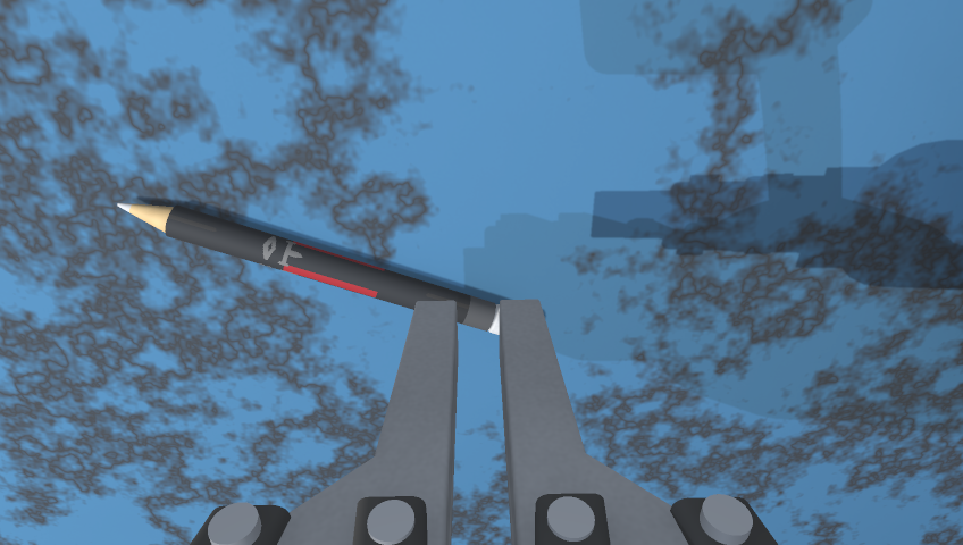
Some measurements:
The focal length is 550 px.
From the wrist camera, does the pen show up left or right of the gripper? left
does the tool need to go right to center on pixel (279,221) no
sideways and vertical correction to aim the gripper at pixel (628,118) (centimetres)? right 3.5, up 2.3
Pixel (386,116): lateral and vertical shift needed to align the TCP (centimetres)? left 2.0, up 2.4
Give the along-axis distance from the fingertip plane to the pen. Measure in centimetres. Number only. 4.1
